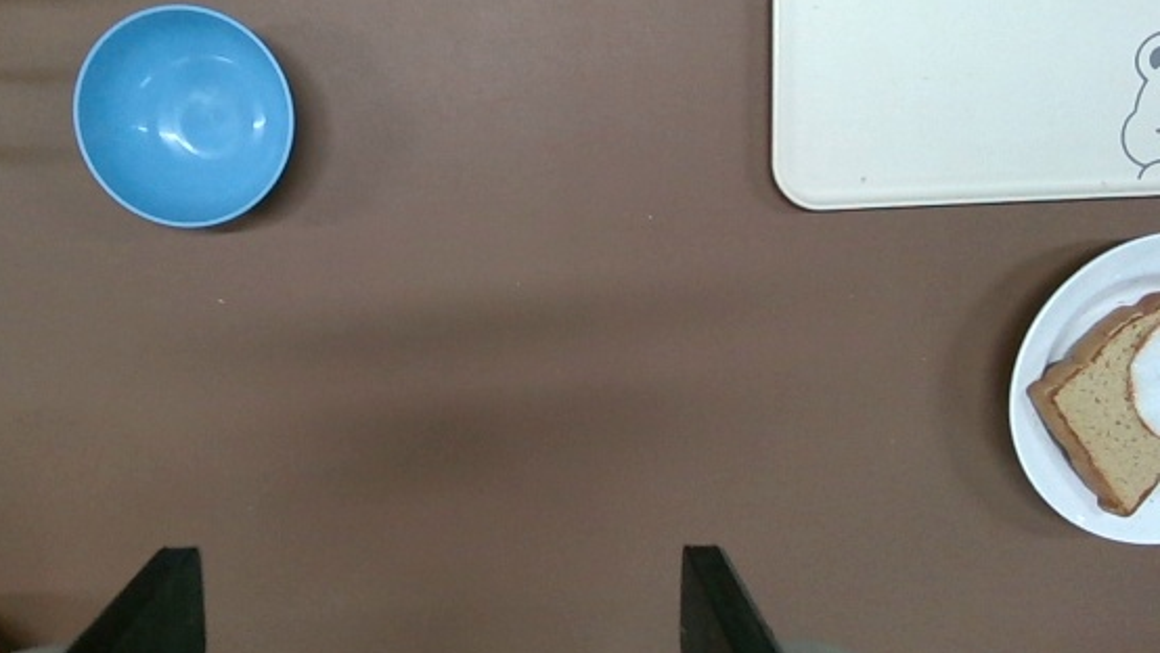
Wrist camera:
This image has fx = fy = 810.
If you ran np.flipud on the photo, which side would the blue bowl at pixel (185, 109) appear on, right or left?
Left
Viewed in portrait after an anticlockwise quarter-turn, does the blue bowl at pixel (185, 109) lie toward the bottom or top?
Bottom
